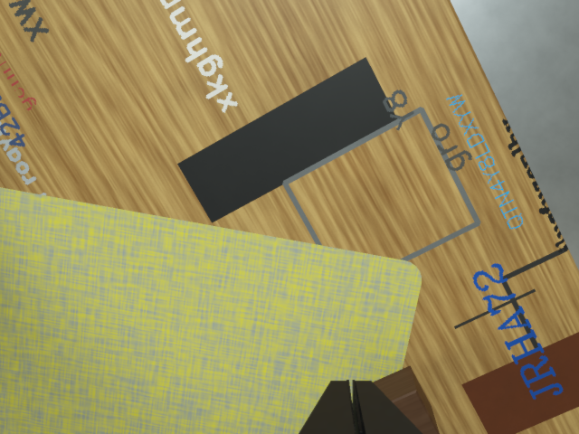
Of the cube located at [409, 399] and the point at [503, 39], the lower depth value goes to the cube located at [409, 399].
As the crow flies, the cube located at [409, 399] to the point at [363, 246] is 9.2 centimetres.
The point at [304, 74] has a depth from the camera of 29.1 centimetres.
The point at [18, 409] is at a depth of 35.3 centimetres.
Looking through the camera, the point at [363, 246] is about 30.6 centimetres away.
From the viewpoint of this photo, the point at [518, 187] is 29.0 centimetres away.
The estimated depth of the point at [277, 80] from the camera is 29.3 centimetres.
